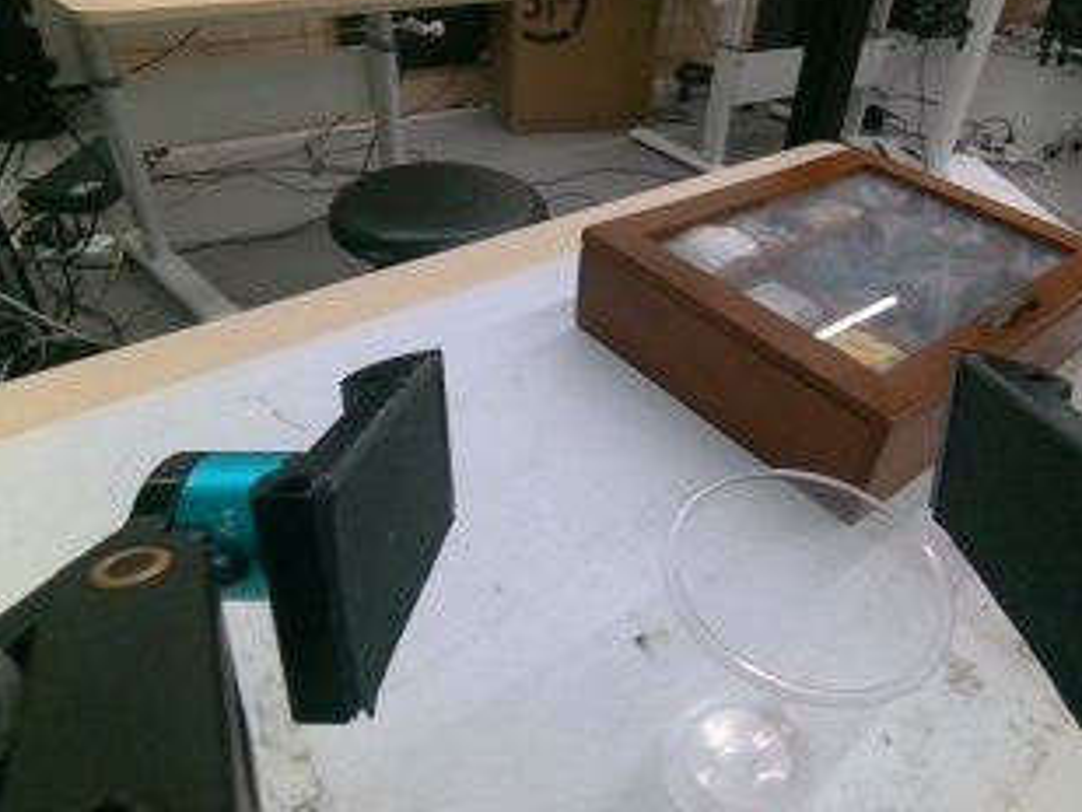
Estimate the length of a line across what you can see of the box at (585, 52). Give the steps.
True size ≈ 55.9 cm
Endpoints: (491, 52), (653, 52)
Size in pixels = 653 - 491 = 162 px
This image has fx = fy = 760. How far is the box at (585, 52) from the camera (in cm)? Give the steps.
Distance from the camera = focal length * true size / size in pixels = 760 * 55.9 / 162 = 262.2 cm
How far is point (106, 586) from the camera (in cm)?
5.9
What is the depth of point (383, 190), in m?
1.108
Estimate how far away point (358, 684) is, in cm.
7.2
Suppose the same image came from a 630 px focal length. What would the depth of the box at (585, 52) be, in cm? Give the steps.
Distance from the camera = focal length * true size / size in pixels = 630 * 55.9 / 162 = 217.4 cm
